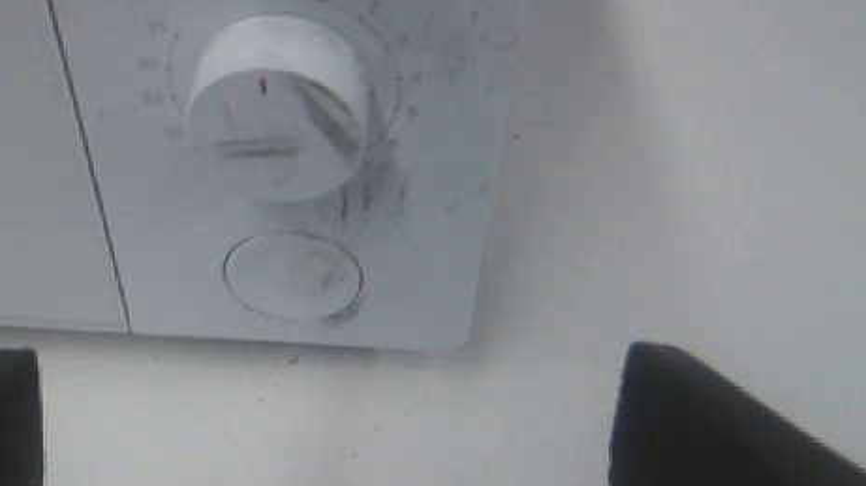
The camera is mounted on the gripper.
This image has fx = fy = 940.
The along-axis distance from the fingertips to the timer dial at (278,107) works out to 7.2 centimetres.
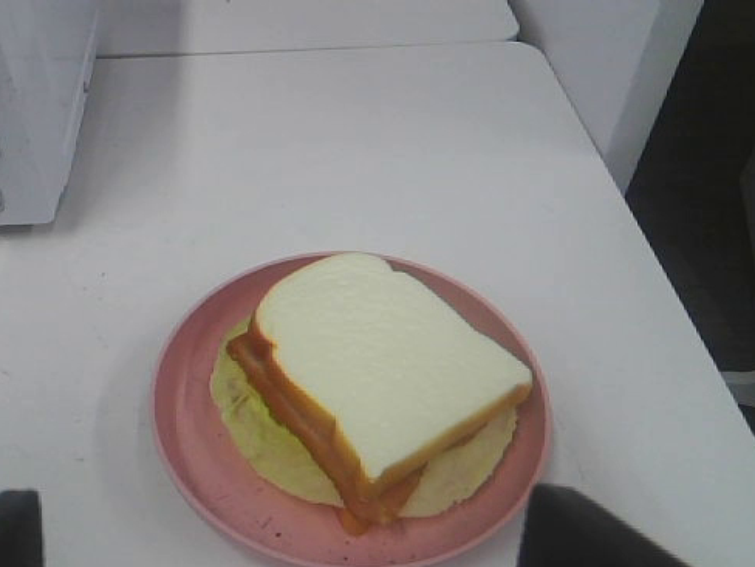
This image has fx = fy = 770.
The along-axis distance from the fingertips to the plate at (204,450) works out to 26.4 centimetres.
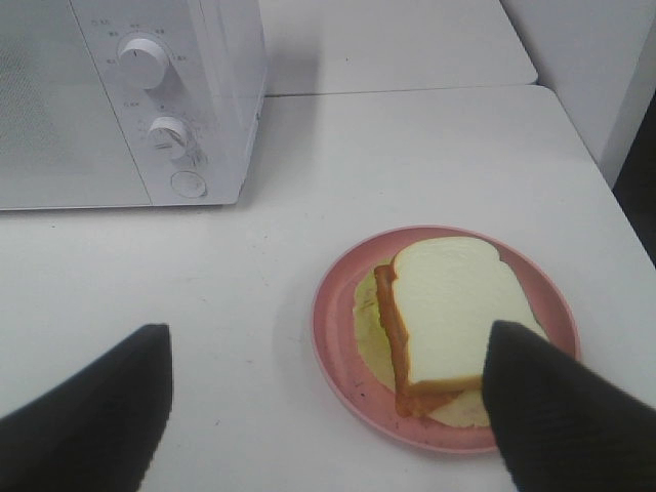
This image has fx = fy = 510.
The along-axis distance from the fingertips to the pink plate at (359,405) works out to 21.4 centimetres.
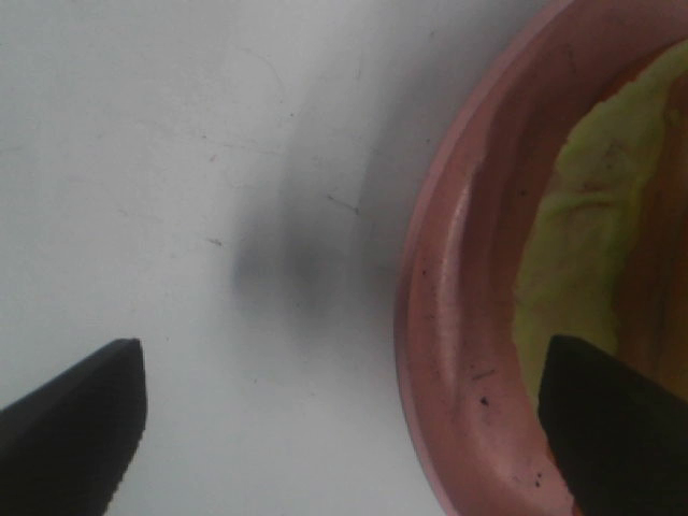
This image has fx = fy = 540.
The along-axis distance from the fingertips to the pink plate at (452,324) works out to 4.1 centimetres.
